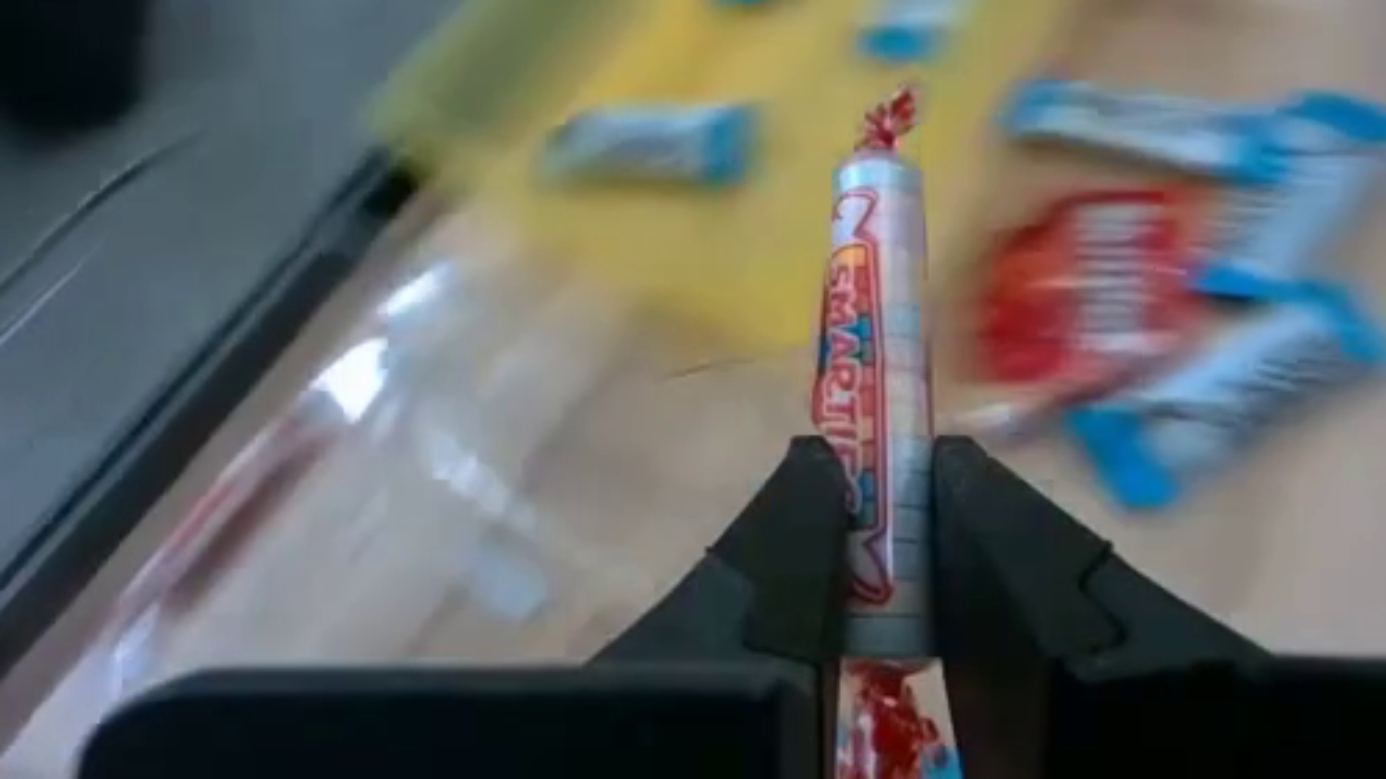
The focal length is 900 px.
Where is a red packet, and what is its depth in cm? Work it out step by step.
Position in the image: (1085, 314)
Edge pixels: (985, 298), (1187, 289)
Size in the image = √((1187 − 985)² + (298 − 289)²) = 202 px
Physical size ≈ 6.5 cm
Depth = focal length × physical size ÷ size in the image = 900 × 6.5 ÷ 202 = 29.0 cm
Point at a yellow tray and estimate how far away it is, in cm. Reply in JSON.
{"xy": [594, 26], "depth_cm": 42.5}
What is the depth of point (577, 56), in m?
0.417
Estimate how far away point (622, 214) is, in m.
0.364
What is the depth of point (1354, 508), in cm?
25.3
